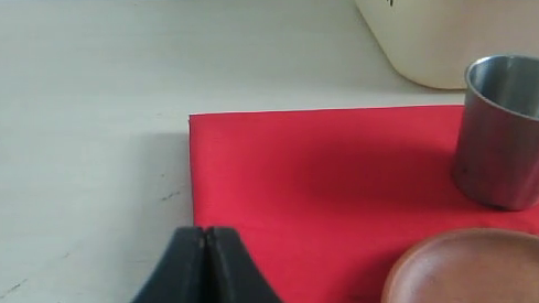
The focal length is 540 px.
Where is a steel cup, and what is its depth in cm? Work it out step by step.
Location: (507, 131)
Edge pixels: (505, 55), (505, 208)
Size in the image = 208 − 55 = 153 px
Actual size ≈ 9.7 cm
Distance = focal length × actual size / size in the image = 540 × 9.7 / 153 = 34.2 cm
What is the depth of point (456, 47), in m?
0.438
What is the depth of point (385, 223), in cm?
34.2
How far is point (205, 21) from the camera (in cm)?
60.1
